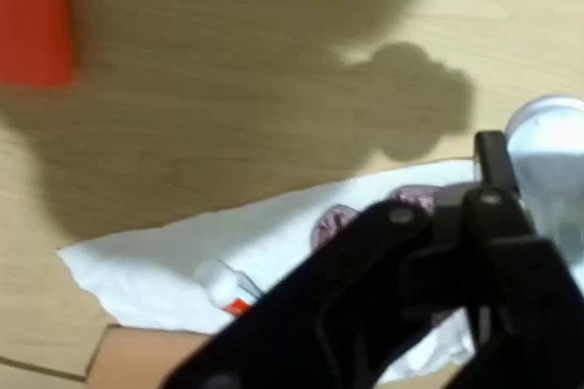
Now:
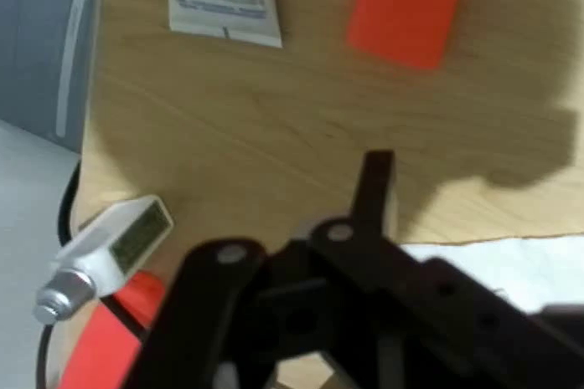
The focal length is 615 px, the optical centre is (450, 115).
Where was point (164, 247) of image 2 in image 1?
out of view
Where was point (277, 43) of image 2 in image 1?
out of view
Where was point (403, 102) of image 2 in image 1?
[62, 113]
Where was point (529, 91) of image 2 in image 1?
[172, 88]
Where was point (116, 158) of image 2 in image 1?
out of view
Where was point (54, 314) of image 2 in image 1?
out of view
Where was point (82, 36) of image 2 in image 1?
out of view
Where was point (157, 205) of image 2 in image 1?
out of view
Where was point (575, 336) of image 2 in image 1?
on the gripper
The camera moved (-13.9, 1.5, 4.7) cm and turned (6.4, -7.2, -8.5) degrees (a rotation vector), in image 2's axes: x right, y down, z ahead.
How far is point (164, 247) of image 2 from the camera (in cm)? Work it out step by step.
Match in image 1: out of view, so can't triangulate
Depth ≈ 34.8 cm
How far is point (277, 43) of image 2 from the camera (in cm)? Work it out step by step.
Match in image 1: out of view, so can't triangulate
Depth ≈ 28.7 cm
